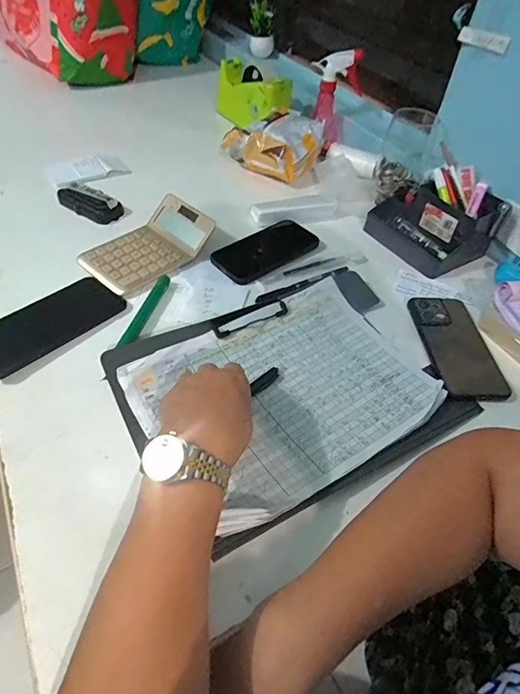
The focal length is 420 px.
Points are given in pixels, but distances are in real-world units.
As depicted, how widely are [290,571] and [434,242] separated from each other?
480mm

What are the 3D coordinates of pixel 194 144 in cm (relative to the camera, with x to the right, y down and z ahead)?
(-12.5, -38.7, 80.7)

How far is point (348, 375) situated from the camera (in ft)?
1.538

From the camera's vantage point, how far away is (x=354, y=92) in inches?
31.52

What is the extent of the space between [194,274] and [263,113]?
1.519 feet

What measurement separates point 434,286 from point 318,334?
20.1 cm

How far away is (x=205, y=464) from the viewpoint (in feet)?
0.927

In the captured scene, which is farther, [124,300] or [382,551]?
[124,300]

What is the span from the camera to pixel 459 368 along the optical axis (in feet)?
1.602

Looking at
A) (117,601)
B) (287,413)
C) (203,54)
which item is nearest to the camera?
(117,601)

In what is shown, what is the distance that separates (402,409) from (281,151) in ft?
1.628

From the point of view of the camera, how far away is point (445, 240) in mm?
611

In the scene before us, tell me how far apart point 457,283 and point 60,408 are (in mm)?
535

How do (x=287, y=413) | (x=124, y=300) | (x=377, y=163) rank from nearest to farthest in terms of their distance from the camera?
(x=287, y=413), (x=124, y=300), (x=377, y=163)

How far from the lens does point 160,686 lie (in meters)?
0.241

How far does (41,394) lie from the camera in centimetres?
43.5

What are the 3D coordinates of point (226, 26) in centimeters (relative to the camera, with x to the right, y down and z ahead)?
(-8.8, -85.7, 112.8)

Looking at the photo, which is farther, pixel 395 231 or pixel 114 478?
pixel 395 231

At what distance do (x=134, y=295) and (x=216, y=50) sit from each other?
0.965 m

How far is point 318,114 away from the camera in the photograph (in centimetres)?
84.5

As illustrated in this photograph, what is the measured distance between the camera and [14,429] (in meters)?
0.408

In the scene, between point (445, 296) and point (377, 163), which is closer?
point (445, 296)

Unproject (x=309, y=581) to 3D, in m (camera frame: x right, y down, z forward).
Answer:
(0.036, 0.169, 0.305)
